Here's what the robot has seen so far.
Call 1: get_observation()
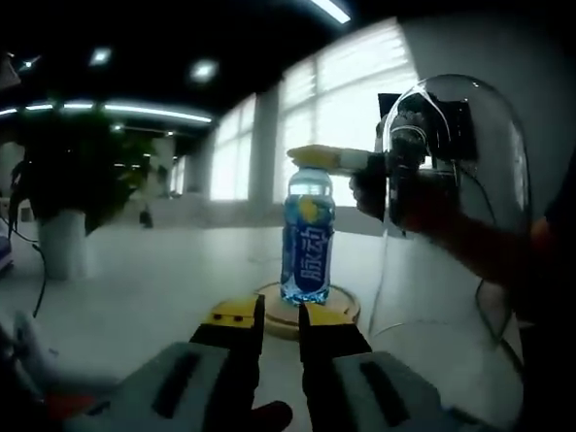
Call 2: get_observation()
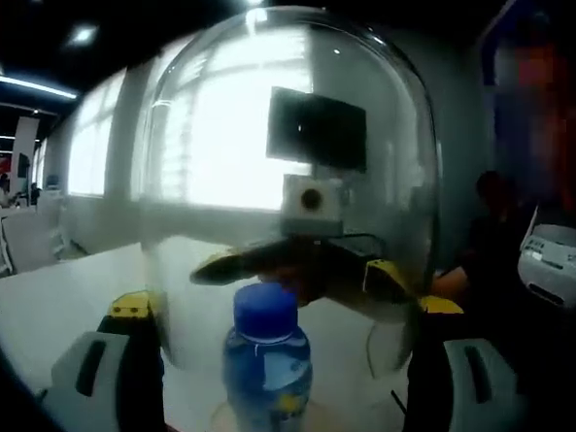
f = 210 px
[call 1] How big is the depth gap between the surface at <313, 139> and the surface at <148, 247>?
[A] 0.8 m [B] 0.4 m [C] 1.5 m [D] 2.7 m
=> [C] 1.5 m
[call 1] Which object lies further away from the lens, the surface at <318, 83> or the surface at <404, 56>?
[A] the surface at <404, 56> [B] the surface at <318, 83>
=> [B] the surface at <318, 83>
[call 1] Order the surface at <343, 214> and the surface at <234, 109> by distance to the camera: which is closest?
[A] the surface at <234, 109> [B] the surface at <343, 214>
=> [B] the surface at <343, 214>
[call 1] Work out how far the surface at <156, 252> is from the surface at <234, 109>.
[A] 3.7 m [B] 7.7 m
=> [A] 3.7 m
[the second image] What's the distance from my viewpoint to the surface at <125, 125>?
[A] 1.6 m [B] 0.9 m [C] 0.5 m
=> [A] 1.6 m
